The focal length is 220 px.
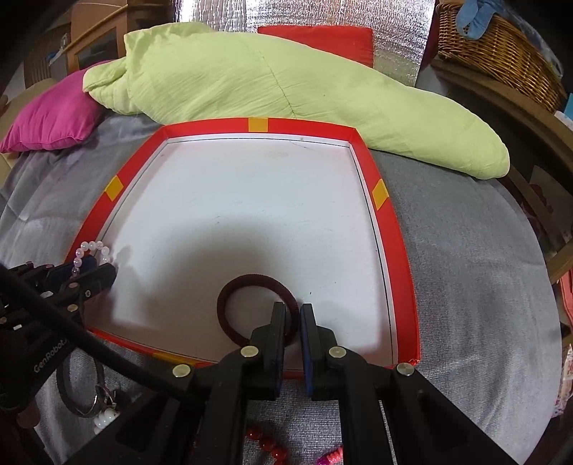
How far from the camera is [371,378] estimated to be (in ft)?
0.200

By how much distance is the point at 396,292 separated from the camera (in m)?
0.132

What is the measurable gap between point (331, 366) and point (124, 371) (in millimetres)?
68

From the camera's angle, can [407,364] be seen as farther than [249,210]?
No

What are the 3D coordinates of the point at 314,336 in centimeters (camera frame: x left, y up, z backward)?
(-1.0, -3.6, -8.9)

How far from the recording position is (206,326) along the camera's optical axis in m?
0.125

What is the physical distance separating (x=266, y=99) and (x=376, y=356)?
0.323 metres

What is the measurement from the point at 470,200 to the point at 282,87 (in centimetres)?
32.2

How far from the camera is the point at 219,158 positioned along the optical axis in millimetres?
227

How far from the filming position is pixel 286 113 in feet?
0.872

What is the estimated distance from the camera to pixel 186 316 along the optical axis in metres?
0.127

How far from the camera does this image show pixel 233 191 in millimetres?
195

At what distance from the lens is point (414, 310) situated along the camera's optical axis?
0.352 feet

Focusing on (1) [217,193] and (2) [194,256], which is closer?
(2) [194,256]

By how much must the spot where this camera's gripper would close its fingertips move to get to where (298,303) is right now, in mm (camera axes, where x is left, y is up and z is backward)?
(-4, 4, -8)

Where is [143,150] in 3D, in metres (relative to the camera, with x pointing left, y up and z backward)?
(0.185, 0.128, -0.209)

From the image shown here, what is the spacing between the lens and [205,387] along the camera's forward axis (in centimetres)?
6.2

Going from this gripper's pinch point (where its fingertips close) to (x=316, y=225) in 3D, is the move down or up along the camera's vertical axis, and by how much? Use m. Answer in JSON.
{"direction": "up", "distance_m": 0.058}

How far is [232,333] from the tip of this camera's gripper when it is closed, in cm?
3.8

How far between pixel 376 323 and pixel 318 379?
78 millimetres

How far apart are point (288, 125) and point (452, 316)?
27.4cm

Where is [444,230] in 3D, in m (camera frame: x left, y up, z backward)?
(-0.168, 0.024, -0.197)

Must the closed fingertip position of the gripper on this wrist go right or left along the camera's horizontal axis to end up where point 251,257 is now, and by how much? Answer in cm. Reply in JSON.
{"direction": "left", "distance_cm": 2.8}

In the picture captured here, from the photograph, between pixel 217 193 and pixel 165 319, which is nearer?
pixel 165 319

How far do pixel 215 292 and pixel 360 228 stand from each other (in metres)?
0.124

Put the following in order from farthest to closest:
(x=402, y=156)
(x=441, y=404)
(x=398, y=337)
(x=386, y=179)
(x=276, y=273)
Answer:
(x=402, y=156) → (x=386, y=179) → (x=276, y=273) → (x=398, y=337) → (x=441, y=404)

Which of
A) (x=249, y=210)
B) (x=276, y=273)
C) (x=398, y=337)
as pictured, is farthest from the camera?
(x=249, y=210)
